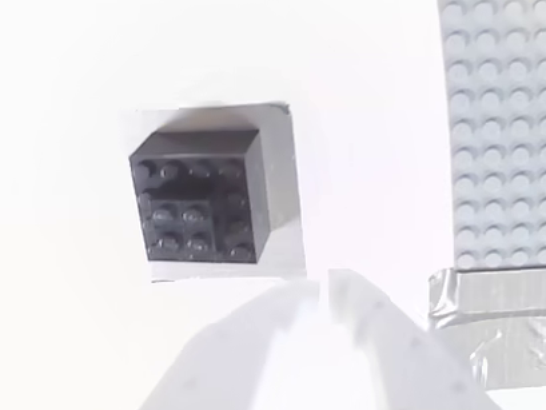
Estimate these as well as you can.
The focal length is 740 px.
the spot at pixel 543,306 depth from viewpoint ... 20.7 cm.
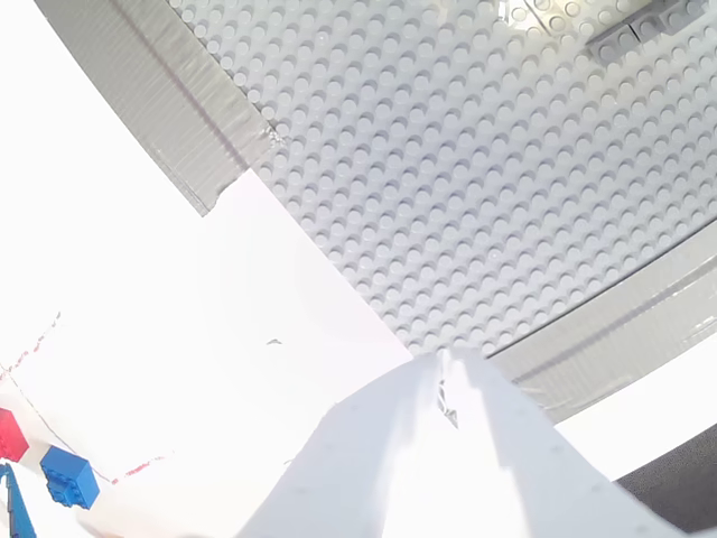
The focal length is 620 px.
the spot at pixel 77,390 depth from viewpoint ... 28.5 cm.
